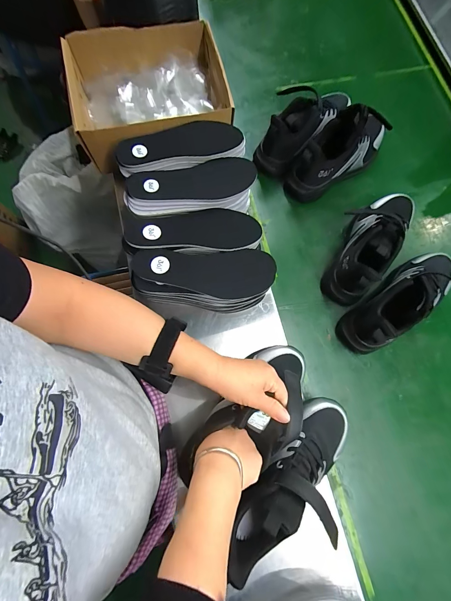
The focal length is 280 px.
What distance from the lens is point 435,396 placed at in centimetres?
47.8

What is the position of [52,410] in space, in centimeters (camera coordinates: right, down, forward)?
(-11.7, 7.4, 18.6)

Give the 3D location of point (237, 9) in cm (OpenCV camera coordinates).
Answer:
(3.0, -70.5, 67.0)

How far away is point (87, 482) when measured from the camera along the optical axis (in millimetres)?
207

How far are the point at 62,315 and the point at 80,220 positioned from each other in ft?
2.48

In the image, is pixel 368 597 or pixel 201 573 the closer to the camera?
pixel 201 573

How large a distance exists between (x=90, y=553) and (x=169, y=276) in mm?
303

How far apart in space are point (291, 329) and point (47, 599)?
0.42m

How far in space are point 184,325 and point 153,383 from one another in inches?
3.53

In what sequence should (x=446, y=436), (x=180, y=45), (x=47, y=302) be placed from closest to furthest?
(x=47, y=302) → (x=446, y=436) → (x=180, y=45)

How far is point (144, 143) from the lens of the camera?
44.2cm

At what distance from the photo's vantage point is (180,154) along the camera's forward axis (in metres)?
0.44

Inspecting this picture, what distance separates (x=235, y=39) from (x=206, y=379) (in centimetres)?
74.4

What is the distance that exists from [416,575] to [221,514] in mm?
380

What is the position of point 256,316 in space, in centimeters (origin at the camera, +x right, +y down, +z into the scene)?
(5.4, 2.7, 47.9)

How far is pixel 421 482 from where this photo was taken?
1.439 ft

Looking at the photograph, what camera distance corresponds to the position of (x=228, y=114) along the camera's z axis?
46.4 centimetres

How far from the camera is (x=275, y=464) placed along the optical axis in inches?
13.78

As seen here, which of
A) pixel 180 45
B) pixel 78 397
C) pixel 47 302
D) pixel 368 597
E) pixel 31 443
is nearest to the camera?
pixel 31 443

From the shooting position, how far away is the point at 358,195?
0.57 m

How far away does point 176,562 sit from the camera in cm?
22.8

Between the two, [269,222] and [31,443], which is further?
[269,222]

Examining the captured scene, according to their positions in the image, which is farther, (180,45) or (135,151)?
(180,45)
